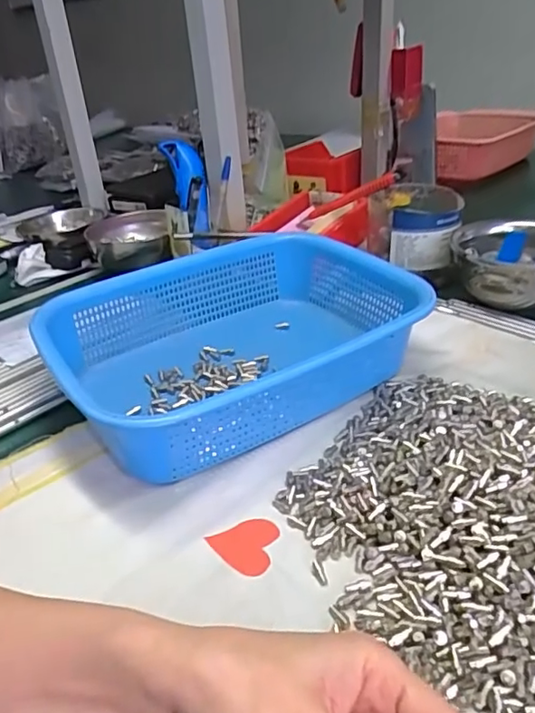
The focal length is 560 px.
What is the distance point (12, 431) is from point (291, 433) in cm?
22.1

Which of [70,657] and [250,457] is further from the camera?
[250,457]

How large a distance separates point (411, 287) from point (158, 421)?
0.25 meters

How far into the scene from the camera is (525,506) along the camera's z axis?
0.31m

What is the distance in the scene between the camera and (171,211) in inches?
24.77

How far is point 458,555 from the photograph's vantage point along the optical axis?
30.1 cm

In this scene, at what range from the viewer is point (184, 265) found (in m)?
0.51

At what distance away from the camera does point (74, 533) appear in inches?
13.50

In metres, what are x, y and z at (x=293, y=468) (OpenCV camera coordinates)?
(0.017, 0.075, 0.380)

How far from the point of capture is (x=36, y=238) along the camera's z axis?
30.10 inches

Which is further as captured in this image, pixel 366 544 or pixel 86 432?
pixel 86 432

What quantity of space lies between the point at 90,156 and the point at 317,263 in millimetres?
631

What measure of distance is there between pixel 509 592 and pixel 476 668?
0.133 feet

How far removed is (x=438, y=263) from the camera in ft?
1.95

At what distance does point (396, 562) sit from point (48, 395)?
0.31 meters

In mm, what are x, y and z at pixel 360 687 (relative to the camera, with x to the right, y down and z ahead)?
(32, 115, 200)

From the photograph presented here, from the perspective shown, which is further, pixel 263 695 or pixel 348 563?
pixel 348 563

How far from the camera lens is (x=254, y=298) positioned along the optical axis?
56.4 cm

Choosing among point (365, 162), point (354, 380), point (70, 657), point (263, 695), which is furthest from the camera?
point (365, 162)

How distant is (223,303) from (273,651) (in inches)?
15.19

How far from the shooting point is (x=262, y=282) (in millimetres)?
558

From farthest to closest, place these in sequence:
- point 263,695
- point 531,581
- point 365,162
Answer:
point 365,162, point 531,581, point 263,695

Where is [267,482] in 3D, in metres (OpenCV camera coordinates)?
(-0.001, 0.082, 0.371)
